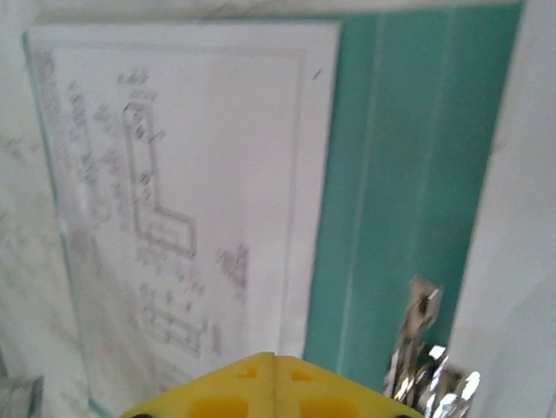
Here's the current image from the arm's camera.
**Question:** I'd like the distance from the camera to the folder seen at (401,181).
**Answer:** roughly 0.127 m

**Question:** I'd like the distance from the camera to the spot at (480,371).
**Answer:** roughly 0.128 m

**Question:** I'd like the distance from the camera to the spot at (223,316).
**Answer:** roughly 0.200 m

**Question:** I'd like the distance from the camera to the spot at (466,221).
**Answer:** roughly 0.119 m

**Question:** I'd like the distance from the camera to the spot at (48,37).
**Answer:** roughly 0.230 m

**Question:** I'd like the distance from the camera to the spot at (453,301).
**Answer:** roughly 0.127 m

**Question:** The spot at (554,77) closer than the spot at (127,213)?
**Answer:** yes

